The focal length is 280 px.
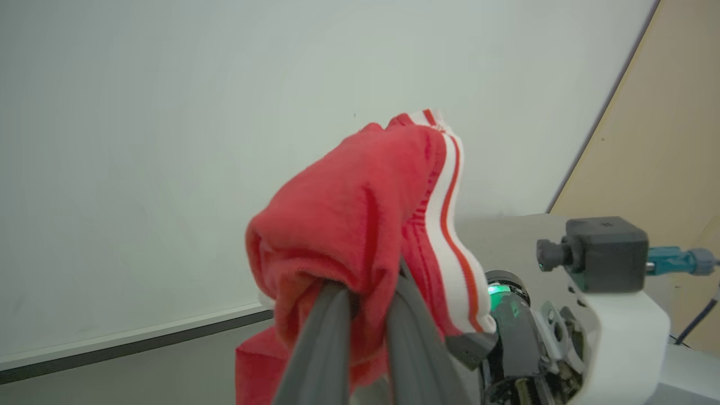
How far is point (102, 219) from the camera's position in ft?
1.518

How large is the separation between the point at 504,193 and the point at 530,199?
0.271 metres

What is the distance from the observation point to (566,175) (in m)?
1.426

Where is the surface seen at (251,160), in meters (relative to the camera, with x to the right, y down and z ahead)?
(-0.223, -0.111, 0.562)

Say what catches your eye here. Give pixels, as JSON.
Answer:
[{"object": "cloth", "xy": [349, 225]}]

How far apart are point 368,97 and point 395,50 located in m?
0.122

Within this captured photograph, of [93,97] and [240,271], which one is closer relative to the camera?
[93,97]

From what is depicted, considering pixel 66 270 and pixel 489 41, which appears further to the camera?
pixel 489 41

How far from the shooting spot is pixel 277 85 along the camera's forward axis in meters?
0.526

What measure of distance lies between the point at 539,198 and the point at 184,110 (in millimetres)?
1530

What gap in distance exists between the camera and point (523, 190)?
1.250 metres

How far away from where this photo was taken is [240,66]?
18.83 inches

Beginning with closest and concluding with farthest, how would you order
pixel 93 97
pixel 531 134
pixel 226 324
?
pixel 93 97 < pixel 226 324 < pixel 531 134

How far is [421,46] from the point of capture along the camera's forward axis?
2.142ft

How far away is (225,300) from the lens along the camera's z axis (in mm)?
681

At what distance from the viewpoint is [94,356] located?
55.8cm

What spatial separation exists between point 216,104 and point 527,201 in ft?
4.481

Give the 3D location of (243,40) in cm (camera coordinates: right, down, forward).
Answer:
(-20.1, -30.1, 46.3)
